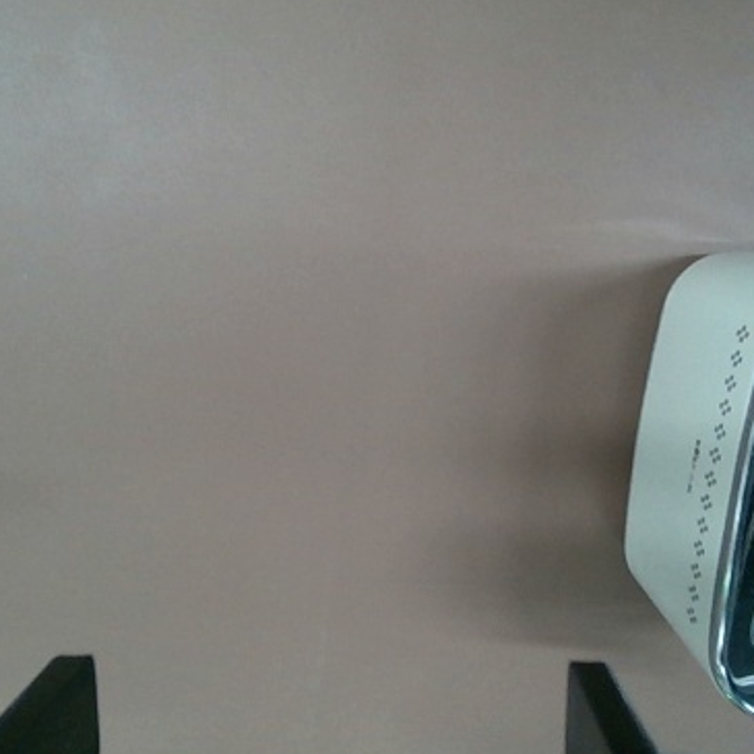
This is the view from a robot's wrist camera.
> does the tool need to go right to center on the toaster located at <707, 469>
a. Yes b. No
a.
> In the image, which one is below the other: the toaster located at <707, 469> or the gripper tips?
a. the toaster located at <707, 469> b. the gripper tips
b.
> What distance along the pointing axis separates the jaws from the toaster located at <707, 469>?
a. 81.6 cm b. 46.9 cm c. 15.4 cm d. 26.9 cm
d.
